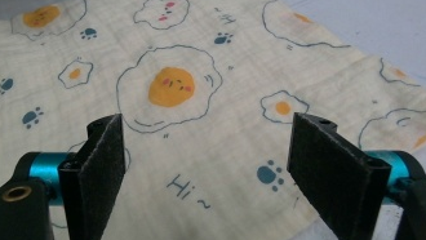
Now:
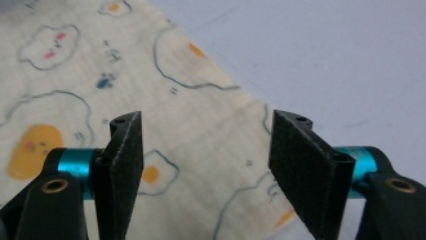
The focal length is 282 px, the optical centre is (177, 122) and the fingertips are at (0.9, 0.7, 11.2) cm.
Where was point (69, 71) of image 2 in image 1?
[184, 31]
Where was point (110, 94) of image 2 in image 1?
[229, 48]
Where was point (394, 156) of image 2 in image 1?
out of view
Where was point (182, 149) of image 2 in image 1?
[309, 89]
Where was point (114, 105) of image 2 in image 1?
[235, 56]
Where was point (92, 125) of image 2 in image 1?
[219, 70]
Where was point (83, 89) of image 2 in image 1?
[202, 44]
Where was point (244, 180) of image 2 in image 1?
[374, 113]
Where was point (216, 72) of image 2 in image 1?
[326, 34]
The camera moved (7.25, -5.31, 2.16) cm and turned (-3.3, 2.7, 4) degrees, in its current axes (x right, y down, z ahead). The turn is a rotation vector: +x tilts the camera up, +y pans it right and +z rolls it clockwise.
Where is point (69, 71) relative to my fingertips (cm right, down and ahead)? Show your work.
Same point in image 1: (184, 31)
Lens distortion: small
Without the rotation = (184, 31) rotated by (3.3, -2.7, -4) degrees = (164, 13)
Shift in x = 164 − 69 = 95 px
Pixels from centre = 164 − 177 = -13 px
Depth = (focal length × move right − pixels from centre × move ahead) / shift = (282 × 7.25 − (-13) × 2.16) / 95 = (2044.5 − (-28.08)) / 95 = 2072.58 / 95 = 21.8 cm
Right of the camera ≈ -8.5 cm
Down from the camera ≈ -3.9 cm
From the fingertips = (right, down, depth) − fingertips = (-8.5, -3.9, 21.8) − (0.9, 0.7, 11.2) = (-9.4, -4.6, 10.6) cm
If I closed now, would that point be between the fingertips? no
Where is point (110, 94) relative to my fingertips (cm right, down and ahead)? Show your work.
Same point in image 1: (229, 48)
Lens distortion: small
Without the rotation = (229, 48) rotated by (3.3, -2.7, -4) degrees = (210, 28)
Shift in x = 210 − 110 = 100 px
Pixels from centre = 210 − 177 = 33 px
Depth = (focal length × move right − pixels from centre × move ahead) / shift = (282 × 7.25 − 33 × 2.16) / 100 = (2044.5 − 71.28) / 100 = 1973.22 / 100 = 19.7 cm
Right of the camera = (x − centre x) × depth / focal length = (110 − 177) × 19.7 / 282 = -4.7 cm
Down from the camera = (y − centre y) × depth / focal length = (94 − 122) × 19.7 / 282 = -2.0 cm
From the fingertips = (right, down, depth) − fingertips = (-4.7, -2.0, 19.7) − (0.9, 0.7, 11.2) = (-5.6, -2.7, 8.5) cm
If I closed now, would that point be between the fingertips? no
